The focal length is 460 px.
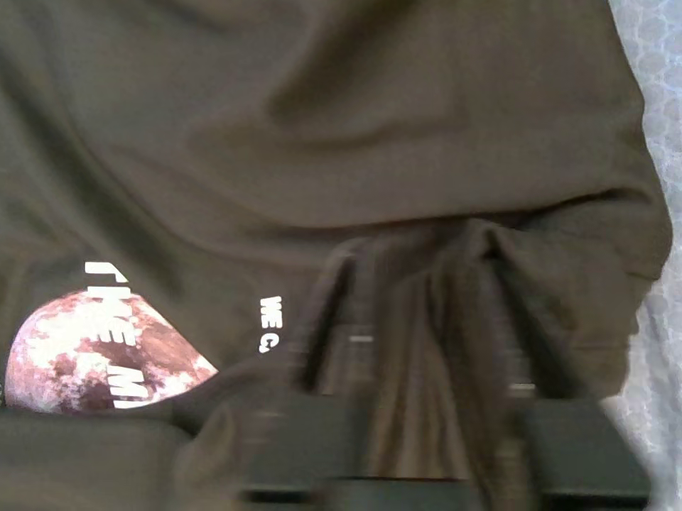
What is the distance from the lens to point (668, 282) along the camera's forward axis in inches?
5.11

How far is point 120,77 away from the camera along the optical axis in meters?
0.146

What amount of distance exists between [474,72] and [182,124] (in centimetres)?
8.5

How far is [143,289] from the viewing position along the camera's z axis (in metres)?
0.162

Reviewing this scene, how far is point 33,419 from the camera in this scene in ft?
0.647

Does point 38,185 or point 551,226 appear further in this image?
point 38,185

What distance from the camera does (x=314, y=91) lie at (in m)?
0.126

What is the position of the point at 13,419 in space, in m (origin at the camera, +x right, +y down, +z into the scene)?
(-0.136, 0.068, 0.201)

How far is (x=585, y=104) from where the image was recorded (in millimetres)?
111

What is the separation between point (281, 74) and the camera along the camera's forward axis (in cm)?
12.4

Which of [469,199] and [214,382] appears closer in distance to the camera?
[469,199]

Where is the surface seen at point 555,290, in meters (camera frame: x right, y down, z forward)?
(0.052, 0.009, 0.108)

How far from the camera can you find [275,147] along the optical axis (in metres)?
0.133

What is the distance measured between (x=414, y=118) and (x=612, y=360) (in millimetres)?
84

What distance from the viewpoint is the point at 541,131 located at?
11.5 cm

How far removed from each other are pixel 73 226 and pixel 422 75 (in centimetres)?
12.4

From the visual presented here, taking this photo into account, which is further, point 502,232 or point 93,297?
point 93,297

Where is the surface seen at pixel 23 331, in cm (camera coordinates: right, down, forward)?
(-12.9, 3.1, 19.7)

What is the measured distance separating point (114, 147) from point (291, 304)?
2.95 inches

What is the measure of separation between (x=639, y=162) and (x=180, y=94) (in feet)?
0.424
